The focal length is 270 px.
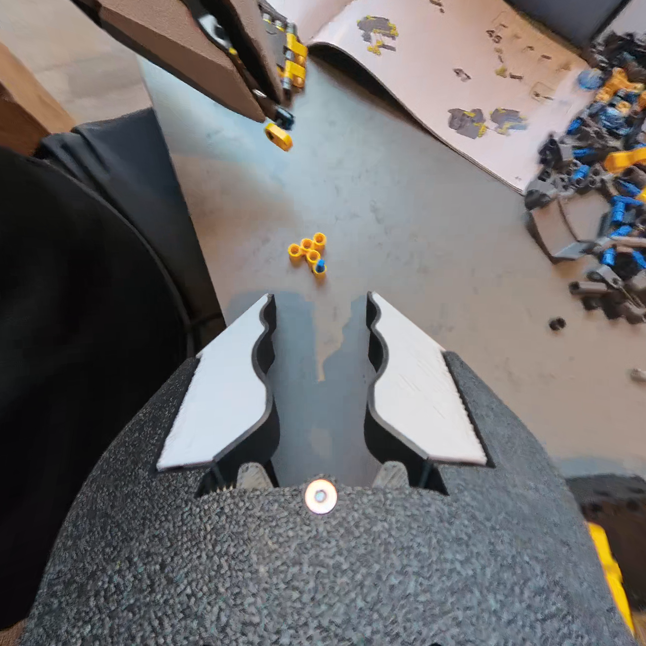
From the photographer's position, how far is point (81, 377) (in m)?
0.151

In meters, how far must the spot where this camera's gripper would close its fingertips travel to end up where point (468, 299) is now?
0.088

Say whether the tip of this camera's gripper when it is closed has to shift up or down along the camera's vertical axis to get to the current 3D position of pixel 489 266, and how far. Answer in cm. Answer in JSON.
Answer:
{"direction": "up", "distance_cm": 2.1}

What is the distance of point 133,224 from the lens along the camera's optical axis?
244mm

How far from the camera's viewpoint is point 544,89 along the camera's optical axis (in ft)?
0.636

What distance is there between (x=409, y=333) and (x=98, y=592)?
9.9 cm

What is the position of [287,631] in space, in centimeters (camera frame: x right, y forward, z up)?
(-0.5, 3.7, -4.2)

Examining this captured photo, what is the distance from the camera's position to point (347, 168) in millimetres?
176

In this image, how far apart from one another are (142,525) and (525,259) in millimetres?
214

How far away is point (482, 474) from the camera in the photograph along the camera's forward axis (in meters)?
0.059

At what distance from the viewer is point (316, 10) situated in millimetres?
189

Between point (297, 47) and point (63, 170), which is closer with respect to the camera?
point (297, 47)

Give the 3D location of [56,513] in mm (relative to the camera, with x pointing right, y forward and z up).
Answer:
(-147, 149, -105)

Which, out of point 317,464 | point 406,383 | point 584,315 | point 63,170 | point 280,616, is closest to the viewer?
point 280,616

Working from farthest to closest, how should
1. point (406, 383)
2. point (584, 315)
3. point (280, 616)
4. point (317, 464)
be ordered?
point (584, 315), point (317, 464), point (406, 383), point (280, 616)

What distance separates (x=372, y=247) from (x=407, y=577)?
6.00 inches

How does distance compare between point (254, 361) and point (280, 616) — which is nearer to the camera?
point (280, 616)

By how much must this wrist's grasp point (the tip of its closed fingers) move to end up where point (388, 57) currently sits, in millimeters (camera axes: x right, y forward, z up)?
(44, 27, 161)

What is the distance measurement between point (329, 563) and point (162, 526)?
2.9 cm

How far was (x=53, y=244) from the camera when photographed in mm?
158

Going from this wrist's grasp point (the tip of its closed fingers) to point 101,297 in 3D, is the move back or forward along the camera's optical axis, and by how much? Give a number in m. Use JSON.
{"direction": "forward", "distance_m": 0.019}

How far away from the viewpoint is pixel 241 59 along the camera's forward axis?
12.5 centimetres

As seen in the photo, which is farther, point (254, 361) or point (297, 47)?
point (297, 47)

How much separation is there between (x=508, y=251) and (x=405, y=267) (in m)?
0.067

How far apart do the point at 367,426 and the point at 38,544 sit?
203mm

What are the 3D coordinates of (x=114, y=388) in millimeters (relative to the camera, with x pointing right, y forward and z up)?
(-130, 169, -41)

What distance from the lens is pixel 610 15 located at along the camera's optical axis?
7.24 inches
